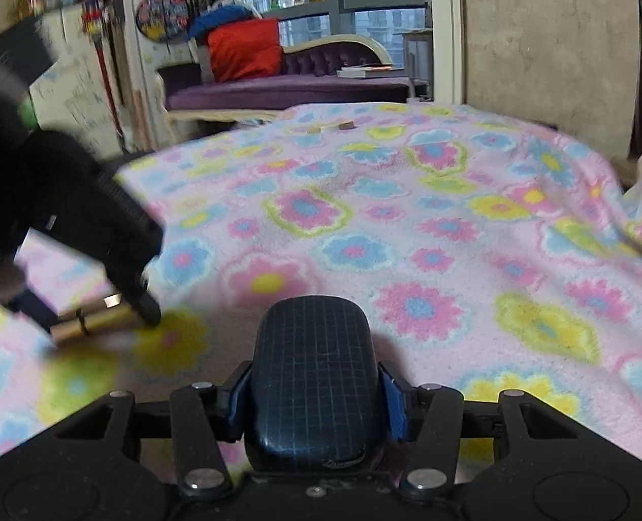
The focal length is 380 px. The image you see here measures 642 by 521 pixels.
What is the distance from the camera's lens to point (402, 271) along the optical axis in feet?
0.73

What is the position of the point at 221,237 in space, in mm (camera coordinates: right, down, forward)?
(-73, -17, 272)

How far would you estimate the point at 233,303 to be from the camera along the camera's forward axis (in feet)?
0.73

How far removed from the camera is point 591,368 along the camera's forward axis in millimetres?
133

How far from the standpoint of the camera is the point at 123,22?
1.79 metres

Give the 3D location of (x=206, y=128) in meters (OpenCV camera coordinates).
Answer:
(-0.749, -0.878, 2.312)

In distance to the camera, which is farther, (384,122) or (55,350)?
(384,122)

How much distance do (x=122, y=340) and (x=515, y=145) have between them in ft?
1.40

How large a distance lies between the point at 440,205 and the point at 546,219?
99mm

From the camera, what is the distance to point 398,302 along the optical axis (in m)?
0.20

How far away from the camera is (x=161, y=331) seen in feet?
0.68

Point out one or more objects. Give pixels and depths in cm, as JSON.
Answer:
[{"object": "purple sofa", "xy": [289, 84], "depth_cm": 140.3}, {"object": "blanket", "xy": [460, 246], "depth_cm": 23.8}, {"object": "dark blue grid-patterned case", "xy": [314, 374], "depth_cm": 10.9}]

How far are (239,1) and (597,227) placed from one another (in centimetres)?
236.3

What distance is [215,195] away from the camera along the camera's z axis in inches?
15.38

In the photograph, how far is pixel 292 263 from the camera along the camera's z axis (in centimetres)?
24.8

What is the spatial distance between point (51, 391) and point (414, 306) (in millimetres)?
217

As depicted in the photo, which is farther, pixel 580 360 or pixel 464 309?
pixel 464 309

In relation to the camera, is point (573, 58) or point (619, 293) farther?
point (573, 58)
